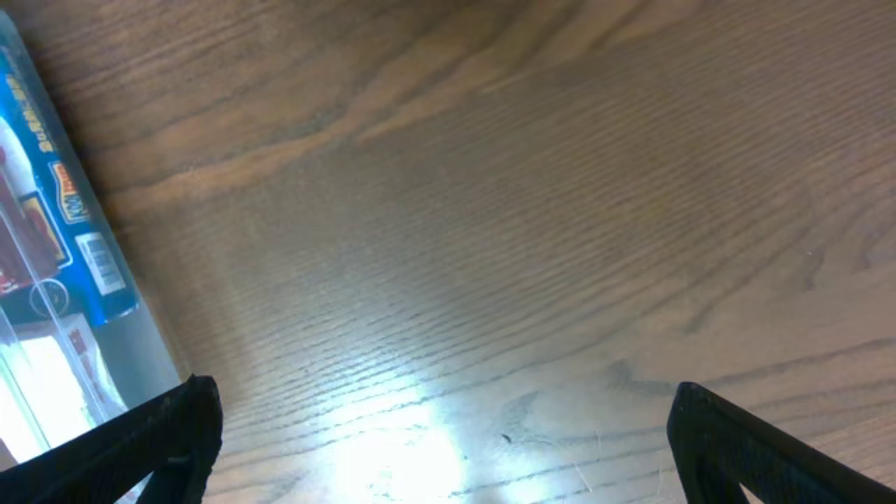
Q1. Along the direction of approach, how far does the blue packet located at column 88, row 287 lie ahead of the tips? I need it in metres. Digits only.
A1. 0.137

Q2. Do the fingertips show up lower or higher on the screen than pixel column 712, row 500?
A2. higher

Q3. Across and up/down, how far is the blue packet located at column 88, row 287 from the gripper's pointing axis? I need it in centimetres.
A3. left 19.0, then down 4.7

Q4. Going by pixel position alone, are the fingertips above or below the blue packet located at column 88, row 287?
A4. below

